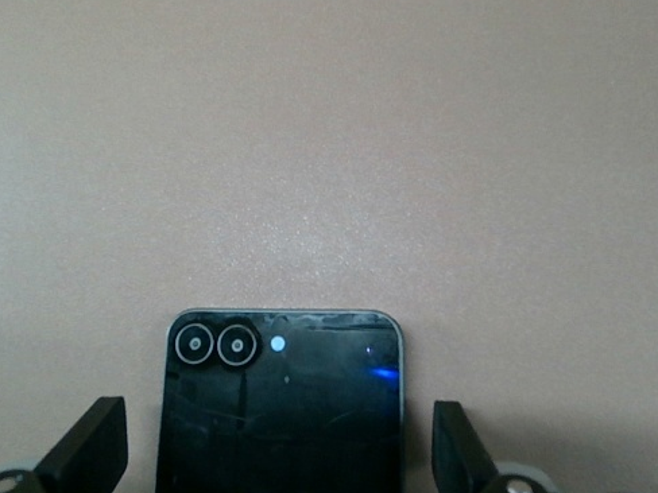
Along the viewing direction, how far away is the surface at (546,131) (centimetres)?
=> 18 centimetres
What's the distance from my viewpoint to the square black phone located at (282,439) (centimetres)?
=> 16 centimetres
Estimate, in the real 3D scene, the distance from the surface at (305,171) to the square black phone located at (282,439). I need it in centimetres.
=> 9 centimetres
please estimate depth for the surface at (130,92)
I need it in centimetres.
=> 20 centimetres
